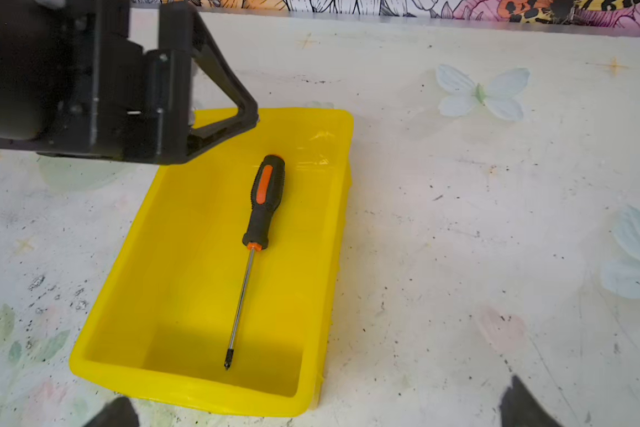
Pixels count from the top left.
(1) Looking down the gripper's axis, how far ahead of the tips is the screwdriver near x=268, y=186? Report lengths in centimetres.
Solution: 27.4 cm forward.
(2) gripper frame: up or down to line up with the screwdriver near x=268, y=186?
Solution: Shift down.
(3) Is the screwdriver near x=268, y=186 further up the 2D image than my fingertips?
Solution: Yes.
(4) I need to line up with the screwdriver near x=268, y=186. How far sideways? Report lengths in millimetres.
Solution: Maybe 47 mm to the left.
